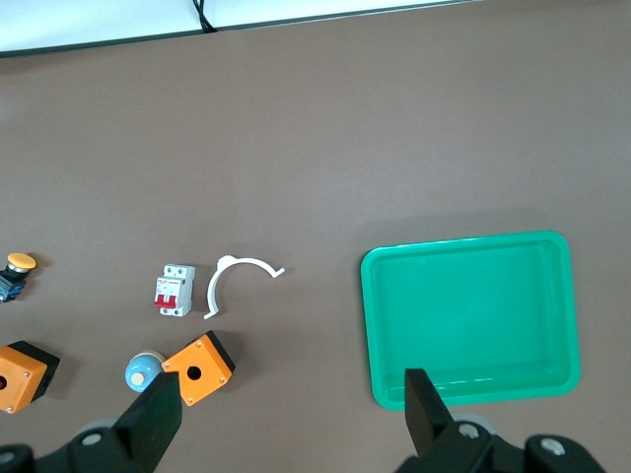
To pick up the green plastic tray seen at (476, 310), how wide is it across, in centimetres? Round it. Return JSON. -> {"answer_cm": 33}
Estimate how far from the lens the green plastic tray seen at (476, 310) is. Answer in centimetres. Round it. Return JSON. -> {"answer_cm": 62}
